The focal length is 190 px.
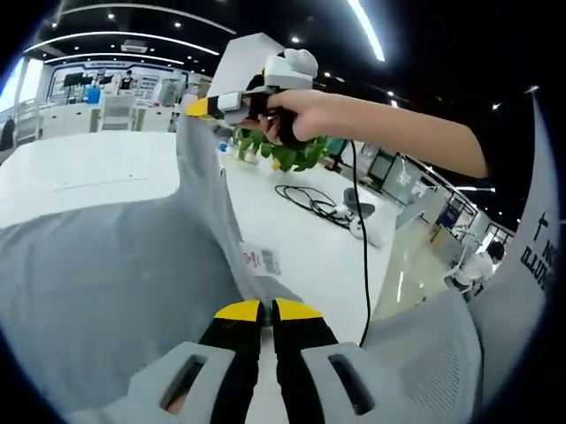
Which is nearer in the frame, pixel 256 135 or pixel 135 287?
pixel 135 287

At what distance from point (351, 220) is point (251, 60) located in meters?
3.351

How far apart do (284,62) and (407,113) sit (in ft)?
0.557

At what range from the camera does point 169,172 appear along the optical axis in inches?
18.44

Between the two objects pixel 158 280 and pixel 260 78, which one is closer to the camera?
pixel 158 280

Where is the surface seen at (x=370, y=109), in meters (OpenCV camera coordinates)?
(0.103, -0.114, 0.160)

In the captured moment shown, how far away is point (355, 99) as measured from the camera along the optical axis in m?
0.167

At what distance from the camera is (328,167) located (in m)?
1.707

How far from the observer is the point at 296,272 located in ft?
1.073

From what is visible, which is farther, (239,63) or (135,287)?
(239,63)

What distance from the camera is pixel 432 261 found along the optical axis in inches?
119.00

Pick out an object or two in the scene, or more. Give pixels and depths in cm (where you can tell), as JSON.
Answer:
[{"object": "white worktop", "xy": [309, 238], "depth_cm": 44.9}, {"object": "black cable", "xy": [309, 199]}, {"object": "white sewn label", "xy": [261, 261]}, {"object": "potted plant", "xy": [283, 150]}]

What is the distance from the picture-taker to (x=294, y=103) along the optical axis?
0.196 metres

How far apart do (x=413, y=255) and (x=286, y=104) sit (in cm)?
390.7

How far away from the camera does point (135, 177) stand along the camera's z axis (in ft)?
1.240

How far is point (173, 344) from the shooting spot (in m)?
0.142

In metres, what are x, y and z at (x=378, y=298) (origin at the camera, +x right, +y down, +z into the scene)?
(0.224, 0.182, 0.337)

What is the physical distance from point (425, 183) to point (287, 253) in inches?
250.09
